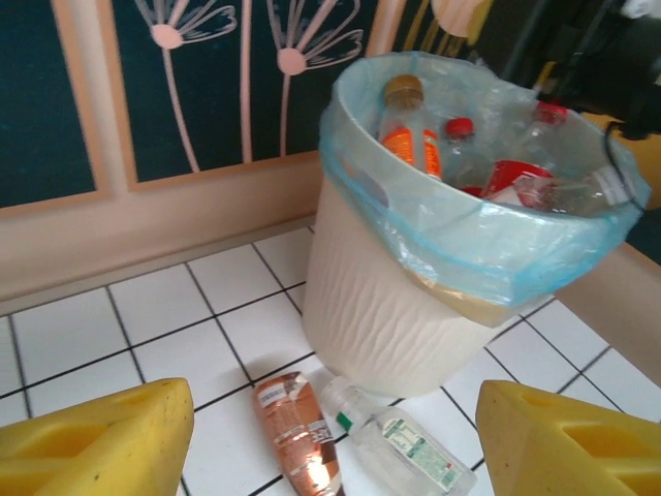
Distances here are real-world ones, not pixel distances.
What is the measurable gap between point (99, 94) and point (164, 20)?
9.5cm

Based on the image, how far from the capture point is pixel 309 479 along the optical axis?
35.6 centimetres

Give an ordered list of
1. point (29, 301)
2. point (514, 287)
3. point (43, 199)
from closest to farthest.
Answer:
point (514, 287) < point (43, 199) < point (29, 301)

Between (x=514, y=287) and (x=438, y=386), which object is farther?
(x=438, y=386)

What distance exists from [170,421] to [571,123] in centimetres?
45.3

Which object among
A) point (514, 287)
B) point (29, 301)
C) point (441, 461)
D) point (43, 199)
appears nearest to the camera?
point (514, 287)

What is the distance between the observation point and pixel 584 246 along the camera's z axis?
26.8 centimetres

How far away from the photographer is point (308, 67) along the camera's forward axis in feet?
1.669

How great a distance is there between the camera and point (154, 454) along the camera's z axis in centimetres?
7.6

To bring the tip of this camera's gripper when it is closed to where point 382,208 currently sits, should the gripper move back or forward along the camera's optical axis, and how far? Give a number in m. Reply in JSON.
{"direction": "forward", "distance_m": 0.197}

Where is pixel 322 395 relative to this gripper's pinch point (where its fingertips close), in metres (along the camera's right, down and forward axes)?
(-0.008, 0.126, 0.357)

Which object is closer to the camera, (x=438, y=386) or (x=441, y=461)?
(x=441, y=461)

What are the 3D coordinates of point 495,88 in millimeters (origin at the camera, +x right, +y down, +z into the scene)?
(184, -179, 448)

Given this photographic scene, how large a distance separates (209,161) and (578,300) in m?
0.635

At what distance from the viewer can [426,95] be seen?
18.04 inches

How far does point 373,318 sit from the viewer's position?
1.239 ft

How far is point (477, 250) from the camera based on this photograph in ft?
0.876

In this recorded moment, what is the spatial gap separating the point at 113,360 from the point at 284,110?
0.362m

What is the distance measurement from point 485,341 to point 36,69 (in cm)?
47.8

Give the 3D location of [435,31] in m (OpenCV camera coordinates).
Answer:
(0.155, -0.317, 0.587)

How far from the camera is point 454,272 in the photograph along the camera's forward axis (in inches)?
10.92

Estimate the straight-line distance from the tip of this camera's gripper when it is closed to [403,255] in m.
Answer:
0.205

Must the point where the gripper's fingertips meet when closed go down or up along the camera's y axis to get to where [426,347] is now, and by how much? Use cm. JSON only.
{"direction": "down", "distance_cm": 5.6}

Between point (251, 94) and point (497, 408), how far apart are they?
0.478 metres

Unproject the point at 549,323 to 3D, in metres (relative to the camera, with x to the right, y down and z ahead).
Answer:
(0.336, 0.112, 0.615)

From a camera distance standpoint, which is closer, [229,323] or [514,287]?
[514,287]

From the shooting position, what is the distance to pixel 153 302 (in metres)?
0.502
